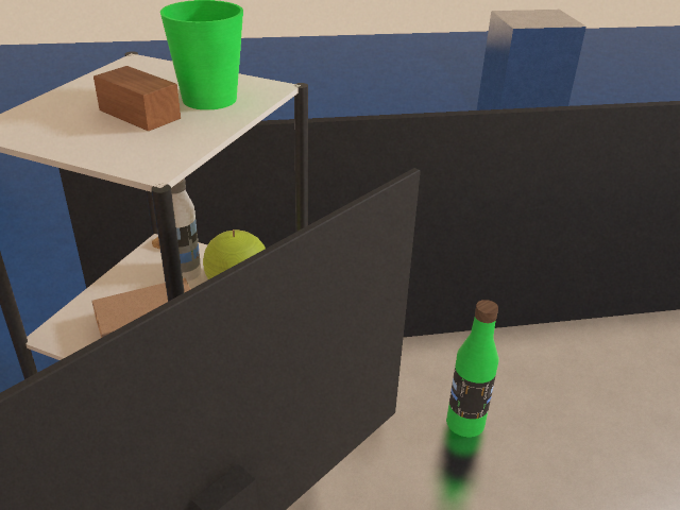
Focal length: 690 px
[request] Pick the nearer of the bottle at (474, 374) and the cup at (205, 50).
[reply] The nearer one is the cup.
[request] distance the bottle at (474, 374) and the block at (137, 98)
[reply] ~593 millimeters
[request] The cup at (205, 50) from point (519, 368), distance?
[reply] My estimate is 774 millimeters.
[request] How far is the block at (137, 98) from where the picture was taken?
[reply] Looks like 659 millimeters.
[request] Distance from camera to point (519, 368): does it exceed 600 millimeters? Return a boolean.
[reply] True
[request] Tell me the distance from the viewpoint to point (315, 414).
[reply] Its depth is about 735 millimeters.
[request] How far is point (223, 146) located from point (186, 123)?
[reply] Around 59 millimeters.
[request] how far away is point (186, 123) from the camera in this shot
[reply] Looks like 690 millimeters.
